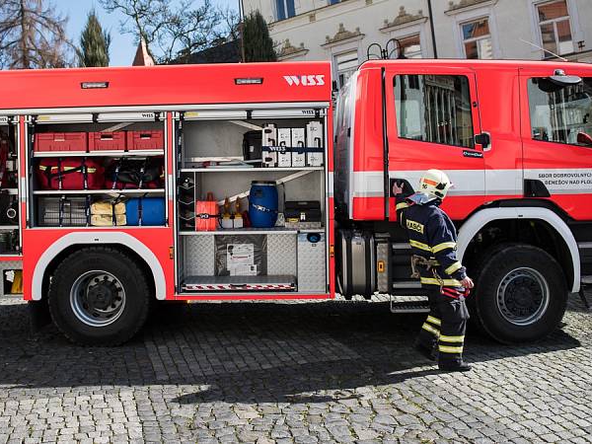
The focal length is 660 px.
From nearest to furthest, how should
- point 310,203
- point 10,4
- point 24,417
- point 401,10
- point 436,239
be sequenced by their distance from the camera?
1. point 24,417
2. point 436,239
3. point 310,203
4. point 401,10
5. point 10,4

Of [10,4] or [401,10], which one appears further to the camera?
[10,4]

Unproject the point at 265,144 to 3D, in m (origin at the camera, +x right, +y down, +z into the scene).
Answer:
(-0.31, -0.79, 6.73)

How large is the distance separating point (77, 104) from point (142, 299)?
2.06m

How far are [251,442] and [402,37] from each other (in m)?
23.6

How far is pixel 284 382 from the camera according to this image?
555 cm

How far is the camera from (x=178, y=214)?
21.9 ft

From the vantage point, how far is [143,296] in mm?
6583

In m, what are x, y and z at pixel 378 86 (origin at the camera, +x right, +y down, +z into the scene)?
(0.80, -1.33, 6.53)

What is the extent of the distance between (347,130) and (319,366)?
240cm

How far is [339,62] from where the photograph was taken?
90.6 ft

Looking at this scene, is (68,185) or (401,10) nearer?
(68,185)

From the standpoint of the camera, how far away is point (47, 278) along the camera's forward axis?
6776 millimetres

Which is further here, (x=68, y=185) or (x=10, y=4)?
(x=10, y=4)

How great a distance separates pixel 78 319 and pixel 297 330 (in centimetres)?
239

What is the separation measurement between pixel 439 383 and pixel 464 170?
213cm

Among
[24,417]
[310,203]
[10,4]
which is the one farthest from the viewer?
[10,4]

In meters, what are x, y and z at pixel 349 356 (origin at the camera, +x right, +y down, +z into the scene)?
(0.51, 1.28, 6.31)

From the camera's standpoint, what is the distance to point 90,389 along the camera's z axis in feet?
17.6

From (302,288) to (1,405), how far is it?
2977 mm

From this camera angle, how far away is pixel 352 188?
655 cm

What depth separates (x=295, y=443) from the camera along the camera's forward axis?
14.0 ft

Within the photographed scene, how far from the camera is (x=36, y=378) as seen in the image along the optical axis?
5673 millimetres
